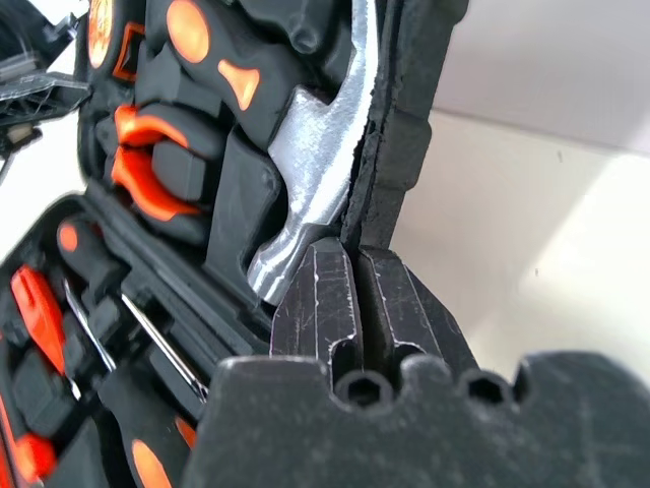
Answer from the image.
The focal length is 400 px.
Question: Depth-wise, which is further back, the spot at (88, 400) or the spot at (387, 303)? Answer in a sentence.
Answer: Of the spot at (88, 400) and the spot at (387, 303), the one with the larger depth is the spot at (88, 400).

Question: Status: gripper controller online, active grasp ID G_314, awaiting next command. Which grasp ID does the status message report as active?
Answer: The active grasp ID is G_314.

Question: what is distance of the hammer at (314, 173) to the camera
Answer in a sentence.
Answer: The z-distance from the camera to the hammer at (314, 173) is 10.2 centimetres.

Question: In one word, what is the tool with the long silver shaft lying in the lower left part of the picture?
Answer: Screwdriver

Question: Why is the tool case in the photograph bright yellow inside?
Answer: The inside of the tool case is black, not bright yellow.

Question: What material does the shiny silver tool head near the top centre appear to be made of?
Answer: Metal

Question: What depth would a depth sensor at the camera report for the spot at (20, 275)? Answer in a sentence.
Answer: Along the camera's viewing axis, the spot at (20, 275) is 23.2 centimetres out.

